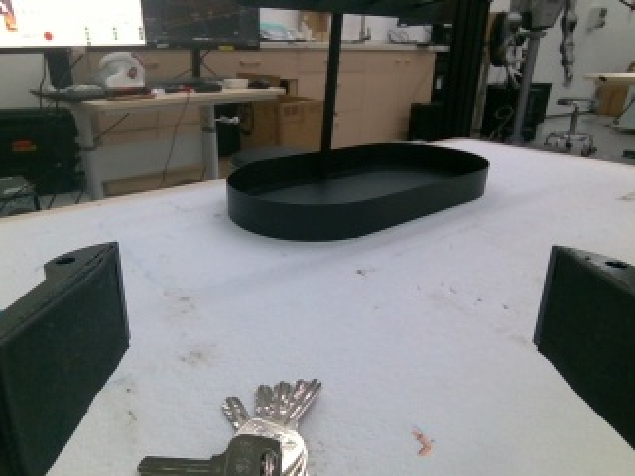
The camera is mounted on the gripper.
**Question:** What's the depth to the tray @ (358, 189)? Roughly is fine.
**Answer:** Its depth is about 47 cm.

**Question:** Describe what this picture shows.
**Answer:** A gripper's two black fingers frame a bunch of keys on a white tabletop, with a dark oval tray behind them and a cluttered workspace in the background.

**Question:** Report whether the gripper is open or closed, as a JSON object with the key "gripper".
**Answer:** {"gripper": "open"}

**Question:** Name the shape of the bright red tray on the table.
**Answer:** The tray is black, and it's oval.

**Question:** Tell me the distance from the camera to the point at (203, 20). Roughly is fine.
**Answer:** It's 181 cm away.

